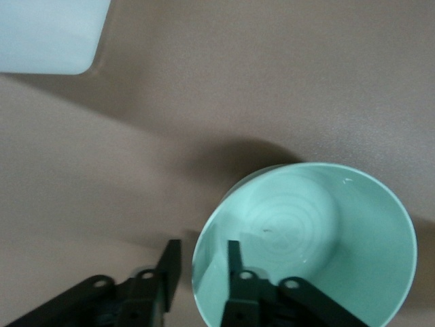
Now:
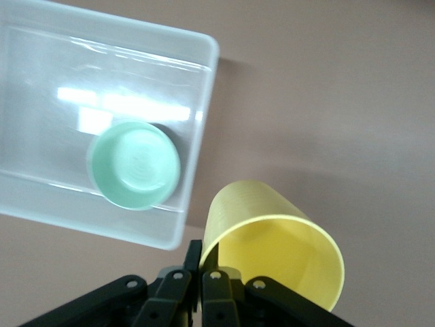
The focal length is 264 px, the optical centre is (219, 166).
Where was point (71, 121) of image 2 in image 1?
out of view
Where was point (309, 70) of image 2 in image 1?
out of view
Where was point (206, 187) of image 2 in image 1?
[156, 13]
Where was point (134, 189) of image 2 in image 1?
out of view
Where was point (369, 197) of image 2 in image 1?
out of view
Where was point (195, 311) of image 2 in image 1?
on the gripper
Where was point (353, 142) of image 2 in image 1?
out of view
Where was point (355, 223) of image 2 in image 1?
out of view
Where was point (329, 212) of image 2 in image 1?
out of view
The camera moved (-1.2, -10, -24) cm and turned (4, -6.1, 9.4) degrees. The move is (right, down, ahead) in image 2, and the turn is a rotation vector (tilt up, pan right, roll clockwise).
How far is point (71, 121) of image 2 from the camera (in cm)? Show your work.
In image 1: out of view, so can't triangulate
Depth ≈ 38.3 cm
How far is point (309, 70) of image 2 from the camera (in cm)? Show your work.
In image 1: out of view, so can't triangulate
Depth ≈ 36.5 cm
